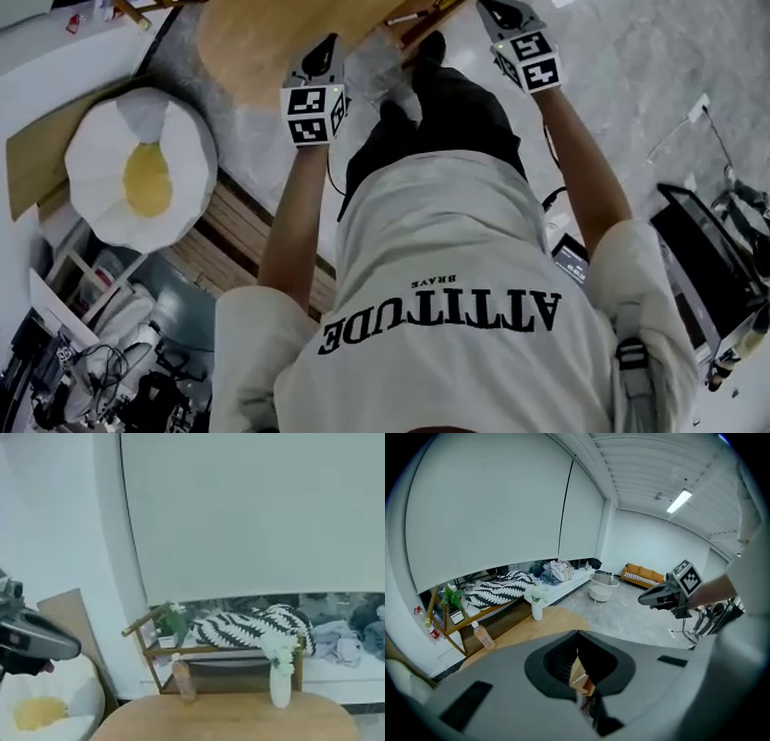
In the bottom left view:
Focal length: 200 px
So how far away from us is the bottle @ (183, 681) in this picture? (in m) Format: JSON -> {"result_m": 0.718}
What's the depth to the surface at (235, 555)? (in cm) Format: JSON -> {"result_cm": 113.8}
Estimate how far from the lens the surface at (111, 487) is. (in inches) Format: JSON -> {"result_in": 53.2}
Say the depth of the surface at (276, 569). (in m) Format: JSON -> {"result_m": 1.055}
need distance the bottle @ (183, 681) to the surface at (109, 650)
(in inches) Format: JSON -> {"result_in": 35.3}
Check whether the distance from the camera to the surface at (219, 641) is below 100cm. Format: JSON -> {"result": true}
